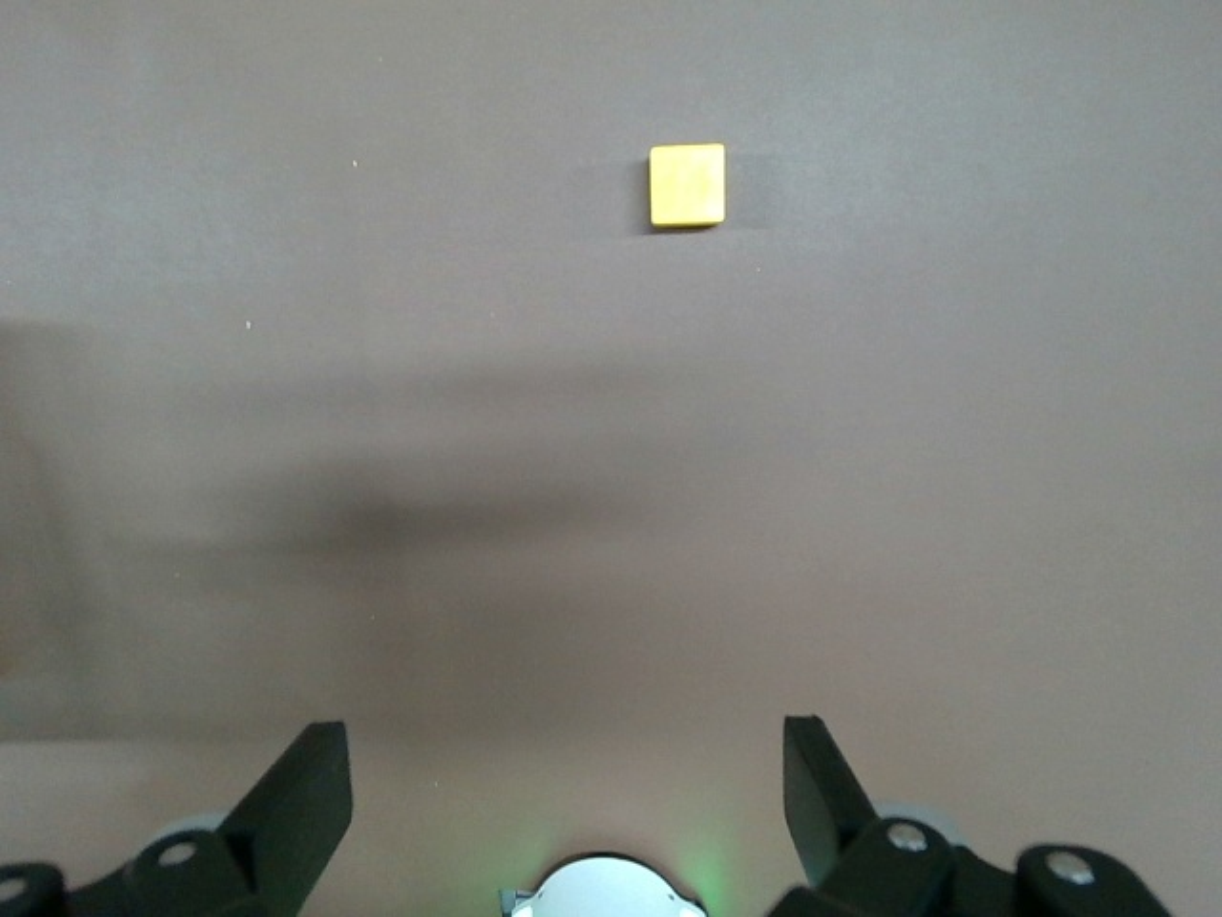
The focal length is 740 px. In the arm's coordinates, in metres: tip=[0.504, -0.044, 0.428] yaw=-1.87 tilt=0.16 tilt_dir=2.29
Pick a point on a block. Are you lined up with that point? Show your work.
Block: at (690, 188)
Where the gripper would land: (644, 397)
Gap right in the picture ≈ 0.033 m
Gap up in the picture ≈ 0.150 m
Picture right, in the arm's axes = (cos(yaw), sin(yaw)) = (cos(-1.87), sin(-1.87)) = (-0.295, -0.956)
Picture up, in the arm's axes = (-sin(yaw), cos(yaw)) = (0.956, -0.295)
Move = gap right × picture right + gap up × picture up = 0.033 × (-0.295, -0.956) + 0.150 × (0.956, -0.295) = (0.134, -0.076) m
New position = tip + move = (0.504, -0.044) + (0.134, -0.076) = (0.638, -0.120) m
Length of the move = √(0.134² + (-0.076)²) = 0.154 m
Lined up (within 0.02 m)? 0.154 ≥ 0.02, so no
